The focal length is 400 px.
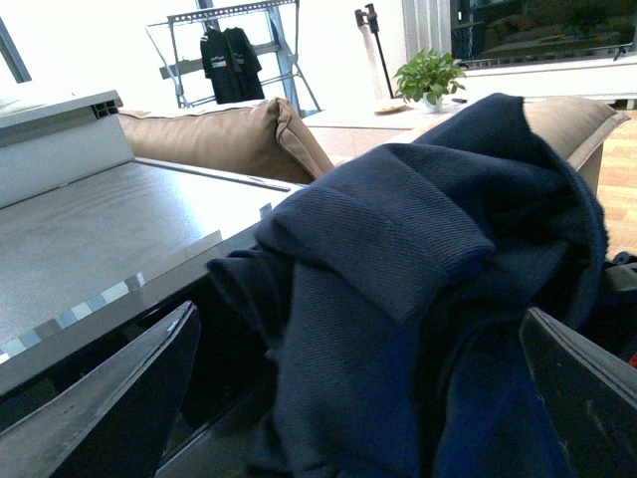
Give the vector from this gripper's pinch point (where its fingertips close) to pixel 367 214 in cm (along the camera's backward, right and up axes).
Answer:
(-4.5, 0.8, 3.0)

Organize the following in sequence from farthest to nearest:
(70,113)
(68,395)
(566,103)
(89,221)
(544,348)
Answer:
(566,103)
(70,113)
(89,221)
(544,348)
(68,395)

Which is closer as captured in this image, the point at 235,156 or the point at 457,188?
the point at 457,188

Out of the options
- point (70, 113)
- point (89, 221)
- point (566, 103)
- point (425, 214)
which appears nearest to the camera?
point (425, 214)

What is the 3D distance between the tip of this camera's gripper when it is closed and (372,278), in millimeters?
44

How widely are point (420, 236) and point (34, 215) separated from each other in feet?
1.76

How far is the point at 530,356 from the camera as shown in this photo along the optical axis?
0.10m

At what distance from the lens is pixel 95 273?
11.69 inches

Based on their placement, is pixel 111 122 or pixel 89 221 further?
pixel 111 122

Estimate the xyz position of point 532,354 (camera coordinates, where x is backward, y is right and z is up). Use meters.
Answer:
(-0.095, 0.052, -0.026)

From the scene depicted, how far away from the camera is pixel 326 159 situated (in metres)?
0.73

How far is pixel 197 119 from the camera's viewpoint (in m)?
0.78

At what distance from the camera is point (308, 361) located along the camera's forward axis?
6.27 inches

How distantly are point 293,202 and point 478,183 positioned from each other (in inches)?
2.99

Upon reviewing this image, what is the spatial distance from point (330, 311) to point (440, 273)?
4.8 cm

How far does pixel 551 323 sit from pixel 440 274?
0.143 ft

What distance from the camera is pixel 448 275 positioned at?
133 mm

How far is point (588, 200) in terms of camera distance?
0.16 metres

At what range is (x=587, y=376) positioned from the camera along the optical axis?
0.08 meters

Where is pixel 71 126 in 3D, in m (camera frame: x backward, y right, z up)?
(-0.621, -0.390, 0.186)

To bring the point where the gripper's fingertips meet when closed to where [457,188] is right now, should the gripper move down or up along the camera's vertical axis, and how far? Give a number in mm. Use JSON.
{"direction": "up", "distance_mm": 41}

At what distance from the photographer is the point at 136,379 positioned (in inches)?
2.86

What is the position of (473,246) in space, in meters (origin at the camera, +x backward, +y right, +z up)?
(-0.134, 0.052, -0.001)

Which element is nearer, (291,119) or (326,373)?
(326,373)

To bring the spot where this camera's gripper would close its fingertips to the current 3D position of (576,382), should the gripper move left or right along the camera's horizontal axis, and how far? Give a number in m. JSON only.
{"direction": "right", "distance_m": 0.043}

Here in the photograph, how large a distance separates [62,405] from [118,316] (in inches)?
7.27
